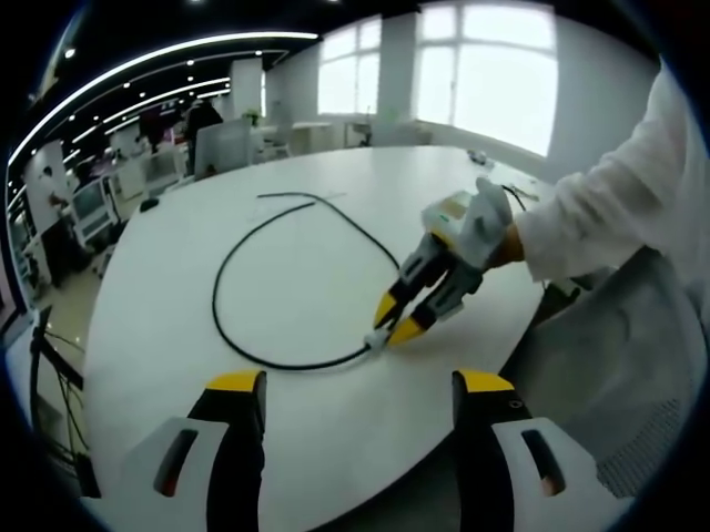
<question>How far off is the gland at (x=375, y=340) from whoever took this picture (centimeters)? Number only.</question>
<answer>26.5</answer>
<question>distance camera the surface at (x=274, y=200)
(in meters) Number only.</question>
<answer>0.623</answer>
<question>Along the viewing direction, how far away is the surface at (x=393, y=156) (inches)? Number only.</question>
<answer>45.1</answer>
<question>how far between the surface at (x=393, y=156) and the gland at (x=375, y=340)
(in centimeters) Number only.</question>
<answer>112.1</answer>
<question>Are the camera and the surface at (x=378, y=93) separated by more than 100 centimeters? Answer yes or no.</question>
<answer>yes</answer>
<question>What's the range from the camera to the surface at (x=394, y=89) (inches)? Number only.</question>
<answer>97.3</answer>
